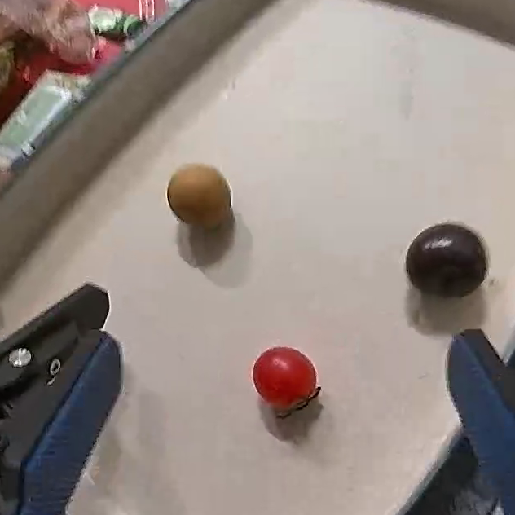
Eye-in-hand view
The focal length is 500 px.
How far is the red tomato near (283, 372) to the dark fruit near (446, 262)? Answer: Estimated: 0.063 m.
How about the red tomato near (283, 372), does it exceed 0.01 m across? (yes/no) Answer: Yes
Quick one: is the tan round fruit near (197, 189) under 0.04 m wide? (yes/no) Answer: Yes
